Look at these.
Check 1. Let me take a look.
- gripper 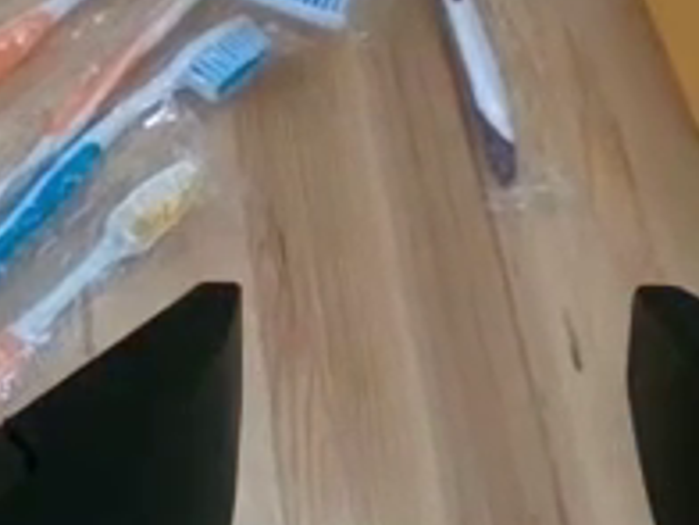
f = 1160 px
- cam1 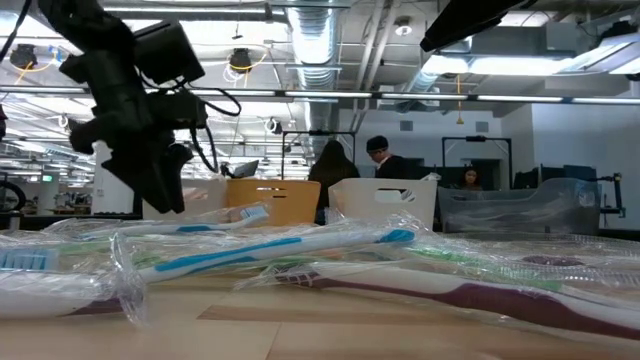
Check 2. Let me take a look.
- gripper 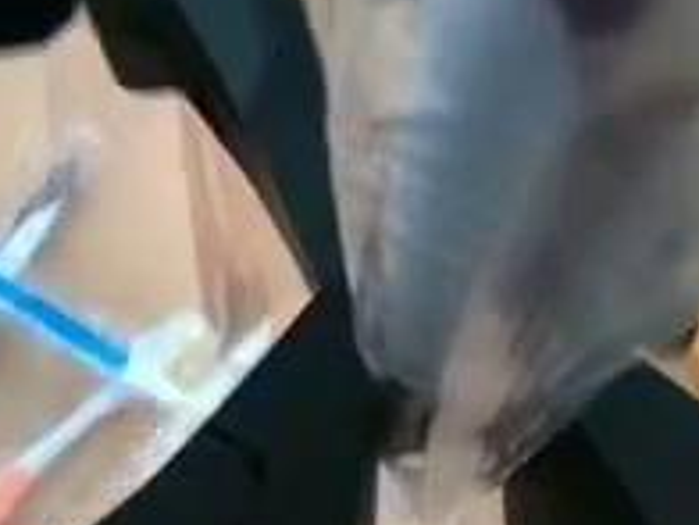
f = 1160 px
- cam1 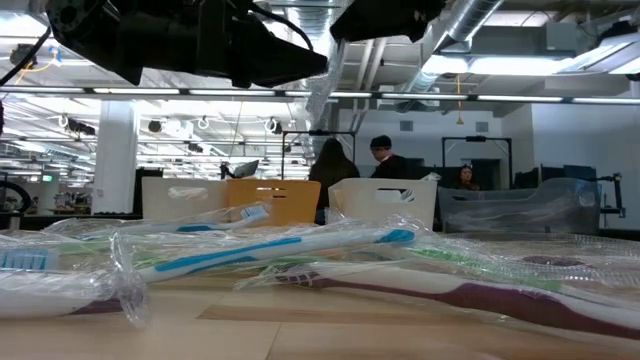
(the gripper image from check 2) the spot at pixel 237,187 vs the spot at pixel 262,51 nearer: spot at pixel 262,51
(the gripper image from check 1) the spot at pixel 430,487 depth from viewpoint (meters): 0.310
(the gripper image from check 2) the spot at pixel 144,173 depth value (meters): 0.372
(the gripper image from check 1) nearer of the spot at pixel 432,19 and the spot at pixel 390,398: spot at pixel 390,398
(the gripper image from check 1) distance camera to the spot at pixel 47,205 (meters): 0.296
